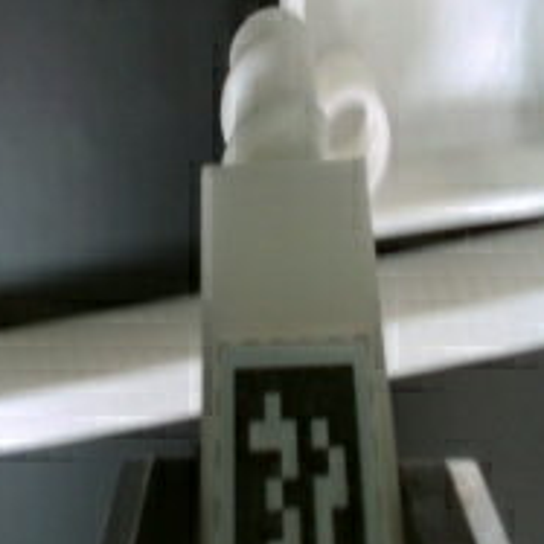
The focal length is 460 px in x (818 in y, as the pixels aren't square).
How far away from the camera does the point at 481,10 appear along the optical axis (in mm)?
194

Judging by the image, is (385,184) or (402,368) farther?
(402,368)

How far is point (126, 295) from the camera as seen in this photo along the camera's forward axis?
0.238 meters

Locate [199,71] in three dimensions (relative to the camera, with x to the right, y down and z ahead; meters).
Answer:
(-0.032, -0.050, 0.201)

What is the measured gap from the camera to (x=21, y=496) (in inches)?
11.16

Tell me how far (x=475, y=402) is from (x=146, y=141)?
0.213m

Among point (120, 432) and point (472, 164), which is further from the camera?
point (120, 432)

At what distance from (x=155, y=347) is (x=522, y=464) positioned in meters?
0.244

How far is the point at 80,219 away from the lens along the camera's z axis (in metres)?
0.221

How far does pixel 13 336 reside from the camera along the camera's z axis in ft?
0.771

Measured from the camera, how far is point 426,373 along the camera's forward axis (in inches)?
10.84

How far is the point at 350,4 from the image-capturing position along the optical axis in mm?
190

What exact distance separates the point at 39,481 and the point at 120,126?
0.151 metres

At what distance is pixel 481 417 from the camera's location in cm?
29.2

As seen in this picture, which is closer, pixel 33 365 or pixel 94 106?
pixel 94 106

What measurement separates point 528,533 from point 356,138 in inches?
9.76

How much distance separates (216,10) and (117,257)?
88 millimetres

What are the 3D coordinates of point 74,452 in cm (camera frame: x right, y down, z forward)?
(-11.8, 6.0, 27.5)

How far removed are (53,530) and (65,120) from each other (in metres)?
0.168

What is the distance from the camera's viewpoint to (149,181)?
8.55 inches

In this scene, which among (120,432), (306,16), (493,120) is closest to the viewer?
(306,16)

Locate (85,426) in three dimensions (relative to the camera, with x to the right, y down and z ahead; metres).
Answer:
(-0.092, 0.043, 0.227)

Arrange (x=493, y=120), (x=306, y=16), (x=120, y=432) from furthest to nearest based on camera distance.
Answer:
(x=120, y=432) > (x=493, y=120) > (x=306, y=16)
